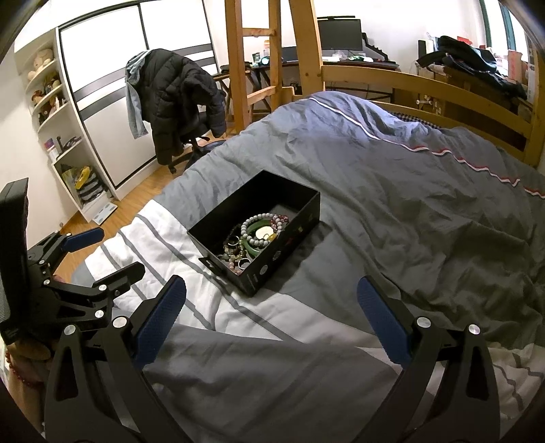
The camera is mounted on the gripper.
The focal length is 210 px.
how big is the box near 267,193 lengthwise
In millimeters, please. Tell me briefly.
Lengthwise, the box near 267,193 comes in at around 188 mm.
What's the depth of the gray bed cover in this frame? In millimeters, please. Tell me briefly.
From the lens, the gray bed cover is about 284 mm away.
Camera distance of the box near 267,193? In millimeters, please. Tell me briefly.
From the viewpoint of this photo, the box near 267,193 is 390 mm away.
